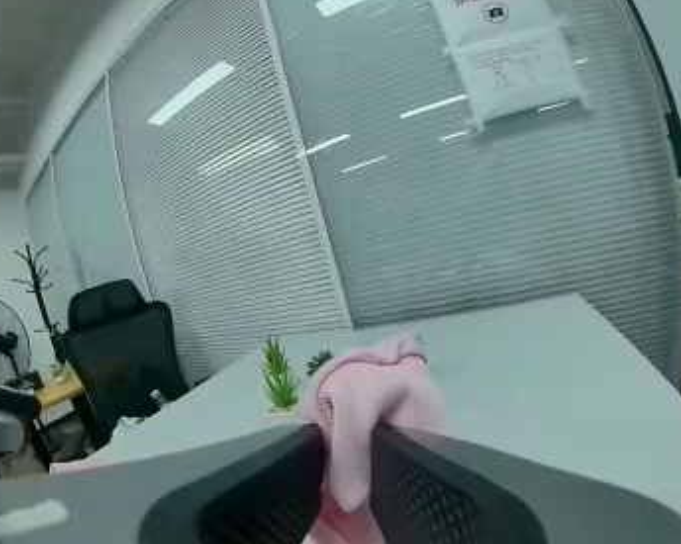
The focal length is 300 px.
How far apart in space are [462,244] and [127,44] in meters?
1.937

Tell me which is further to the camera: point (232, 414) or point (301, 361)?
point (301, 361)

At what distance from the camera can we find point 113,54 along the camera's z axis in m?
1.270

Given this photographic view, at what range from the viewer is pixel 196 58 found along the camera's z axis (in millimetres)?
1058

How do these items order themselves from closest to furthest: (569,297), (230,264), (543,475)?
(543,475) < (569,297) < (230,264)

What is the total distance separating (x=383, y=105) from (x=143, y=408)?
152.8 cm

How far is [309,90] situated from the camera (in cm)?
91.1

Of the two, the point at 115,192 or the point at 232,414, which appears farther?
the point at 115,192

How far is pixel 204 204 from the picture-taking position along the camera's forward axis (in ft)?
3.840

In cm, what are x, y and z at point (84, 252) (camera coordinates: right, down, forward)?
(-179.5, -15.0, 174.0)

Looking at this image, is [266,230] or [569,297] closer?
[569,297]

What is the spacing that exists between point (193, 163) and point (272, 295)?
25.90 inches

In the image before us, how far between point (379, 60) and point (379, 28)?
0.111 m

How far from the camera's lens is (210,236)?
3.905ft

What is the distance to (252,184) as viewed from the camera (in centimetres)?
105.8

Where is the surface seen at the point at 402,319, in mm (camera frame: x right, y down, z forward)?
(200, 152, 938)

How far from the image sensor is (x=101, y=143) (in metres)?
1.442

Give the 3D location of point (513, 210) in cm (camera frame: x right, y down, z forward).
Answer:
(47.9, -17.3, 75.2)

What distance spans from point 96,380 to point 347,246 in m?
1.223

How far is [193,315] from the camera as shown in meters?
1.343

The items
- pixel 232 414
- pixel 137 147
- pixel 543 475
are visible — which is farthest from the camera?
pixel 137 147

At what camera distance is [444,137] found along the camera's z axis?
787 millimetres

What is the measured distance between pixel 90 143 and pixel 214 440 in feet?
6.668
